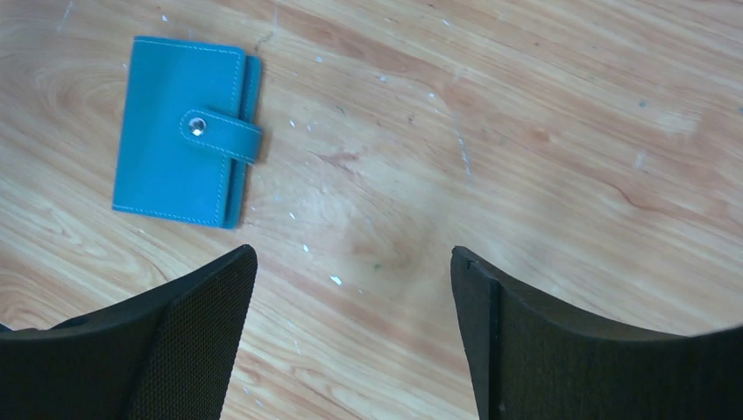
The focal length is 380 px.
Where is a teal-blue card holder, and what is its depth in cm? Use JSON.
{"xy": [189, 146], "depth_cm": 21.7}
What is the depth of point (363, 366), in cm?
22.3
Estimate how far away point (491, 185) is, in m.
0.208
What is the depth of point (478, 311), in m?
0.113
